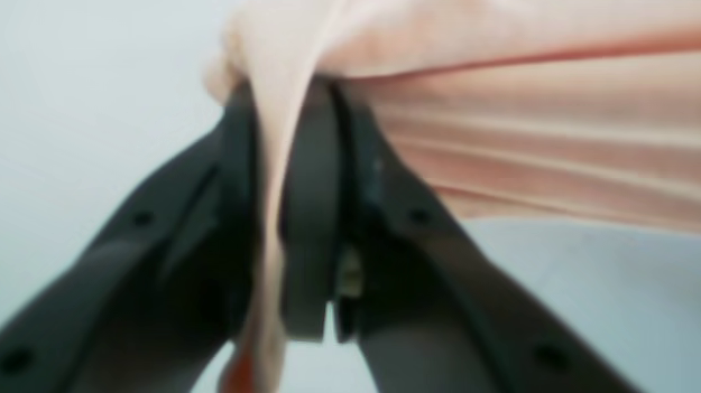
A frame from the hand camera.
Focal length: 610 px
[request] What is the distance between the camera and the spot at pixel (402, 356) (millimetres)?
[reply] 89 millimetres
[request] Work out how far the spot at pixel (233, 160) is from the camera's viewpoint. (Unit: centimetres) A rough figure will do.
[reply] 10 centimetres
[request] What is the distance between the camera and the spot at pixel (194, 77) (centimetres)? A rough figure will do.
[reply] 24 centimetres
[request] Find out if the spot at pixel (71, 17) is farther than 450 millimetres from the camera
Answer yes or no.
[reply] no
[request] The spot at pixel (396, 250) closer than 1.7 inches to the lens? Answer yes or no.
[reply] no
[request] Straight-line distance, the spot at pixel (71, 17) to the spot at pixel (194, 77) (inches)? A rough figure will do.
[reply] 3 inches
